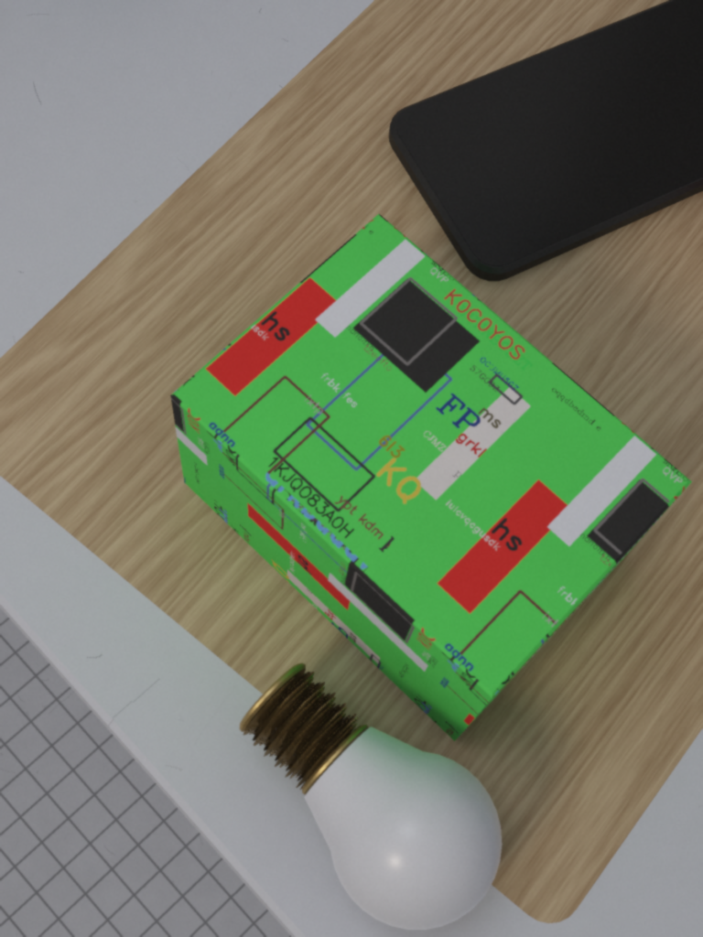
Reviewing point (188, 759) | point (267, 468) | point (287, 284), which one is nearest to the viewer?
point (267, 468)

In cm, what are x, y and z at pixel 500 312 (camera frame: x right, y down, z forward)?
(4.9, -5.2, 42.5)

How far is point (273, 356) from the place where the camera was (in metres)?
0.340

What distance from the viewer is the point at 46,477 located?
39.4cm

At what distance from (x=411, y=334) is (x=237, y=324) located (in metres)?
0.090

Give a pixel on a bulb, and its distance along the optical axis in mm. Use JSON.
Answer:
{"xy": [382, 807], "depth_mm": 324}

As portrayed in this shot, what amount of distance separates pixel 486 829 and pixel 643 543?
4.50 inches

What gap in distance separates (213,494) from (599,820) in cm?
14.6

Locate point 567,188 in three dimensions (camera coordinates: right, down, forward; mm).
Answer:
(73, -95, 435)

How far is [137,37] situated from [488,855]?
0.304 meters

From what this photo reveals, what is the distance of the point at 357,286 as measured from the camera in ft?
1.147

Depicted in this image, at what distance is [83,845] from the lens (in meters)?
1.005

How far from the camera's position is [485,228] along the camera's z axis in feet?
1.401

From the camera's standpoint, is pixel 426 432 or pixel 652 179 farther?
pixel 652 179

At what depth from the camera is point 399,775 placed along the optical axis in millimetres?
330

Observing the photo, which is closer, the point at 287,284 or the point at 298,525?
the point at 298,525

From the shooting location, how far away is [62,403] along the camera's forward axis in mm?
403

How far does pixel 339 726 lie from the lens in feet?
1.130
